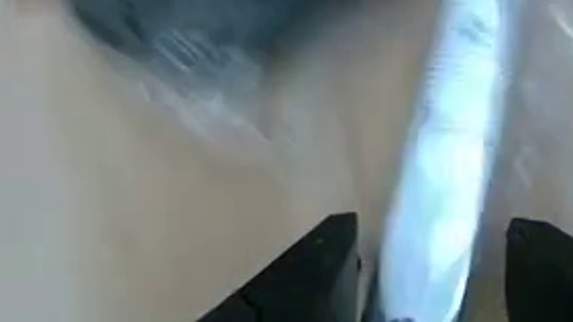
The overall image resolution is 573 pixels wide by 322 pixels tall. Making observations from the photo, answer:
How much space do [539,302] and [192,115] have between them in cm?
7.7

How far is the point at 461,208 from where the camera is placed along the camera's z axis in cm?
11.2

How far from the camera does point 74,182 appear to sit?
141mm

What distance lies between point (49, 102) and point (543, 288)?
108mm

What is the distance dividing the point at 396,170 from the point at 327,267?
0.042 metres

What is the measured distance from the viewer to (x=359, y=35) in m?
0.129

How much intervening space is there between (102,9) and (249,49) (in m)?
0.032

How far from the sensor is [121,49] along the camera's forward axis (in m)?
0.141

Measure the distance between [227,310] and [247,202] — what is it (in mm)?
56

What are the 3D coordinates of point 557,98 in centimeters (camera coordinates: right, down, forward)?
(4.9, -1.1, 11.5)

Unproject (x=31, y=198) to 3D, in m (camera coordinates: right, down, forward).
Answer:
(-0.051, 0.007, 0.143)

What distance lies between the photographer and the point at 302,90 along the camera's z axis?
13.0 centimetres

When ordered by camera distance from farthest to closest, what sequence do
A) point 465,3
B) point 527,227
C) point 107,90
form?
point 107,90 > point 465,3 > point 527,227

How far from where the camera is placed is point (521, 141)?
0.116 meters

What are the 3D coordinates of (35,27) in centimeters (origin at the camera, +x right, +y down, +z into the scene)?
(-5.4, -2.9, 15.2)

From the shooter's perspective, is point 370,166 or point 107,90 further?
point 107,90

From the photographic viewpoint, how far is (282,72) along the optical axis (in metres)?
0.132

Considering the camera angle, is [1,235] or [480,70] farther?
[1,235]

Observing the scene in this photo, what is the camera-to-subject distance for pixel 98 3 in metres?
0.141

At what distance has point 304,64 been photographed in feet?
0.430

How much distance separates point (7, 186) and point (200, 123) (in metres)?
0.043

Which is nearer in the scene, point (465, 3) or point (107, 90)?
point (465, 3)

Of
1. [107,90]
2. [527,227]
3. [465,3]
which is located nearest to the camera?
[527,227]
